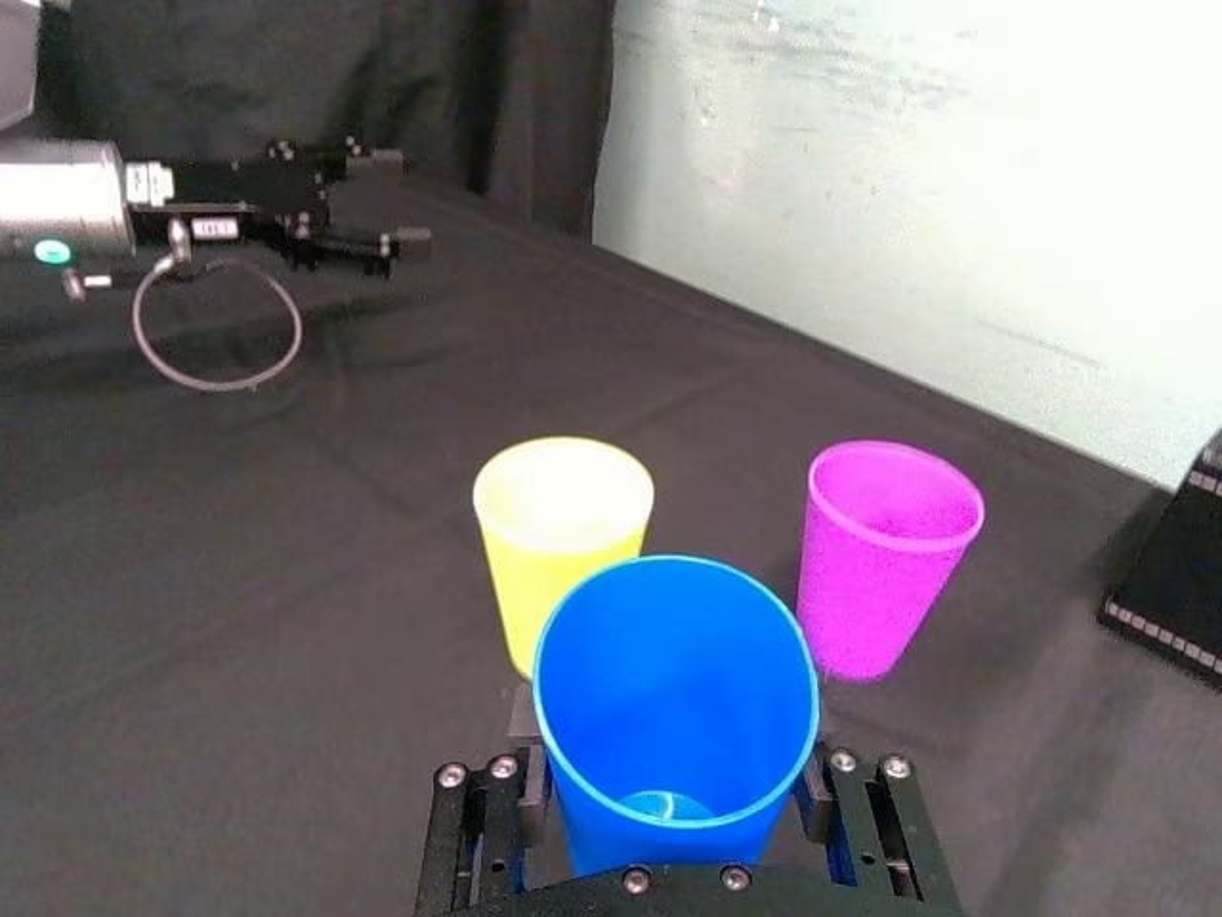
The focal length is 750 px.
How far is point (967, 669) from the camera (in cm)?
31.9
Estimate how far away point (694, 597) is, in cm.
17.9
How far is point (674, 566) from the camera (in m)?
0.18
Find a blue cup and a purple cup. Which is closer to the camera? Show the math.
Blue cup: pixel (676, 688), depth ~ 19.1 cm
Purple cup: pixel (892, 511), depth ~ 31.4 cm
Depths: 19.1 < 31.4
Closer to the camera: blue cup
